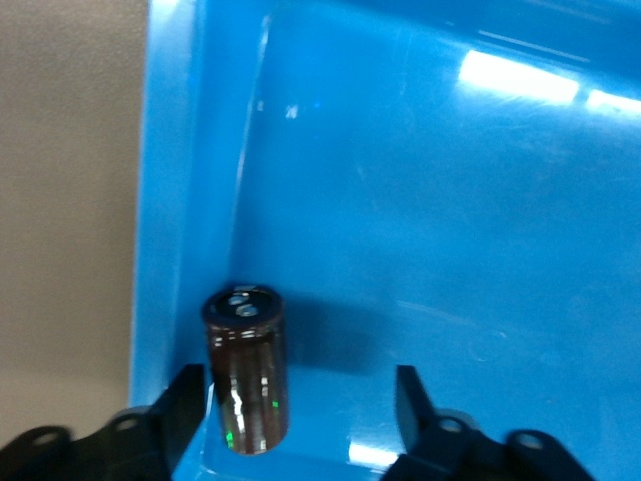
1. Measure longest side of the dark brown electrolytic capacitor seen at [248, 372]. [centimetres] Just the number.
6.6
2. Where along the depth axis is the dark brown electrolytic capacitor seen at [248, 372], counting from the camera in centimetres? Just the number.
13.8
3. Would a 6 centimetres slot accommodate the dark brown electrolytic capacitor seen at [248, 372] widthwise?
yep
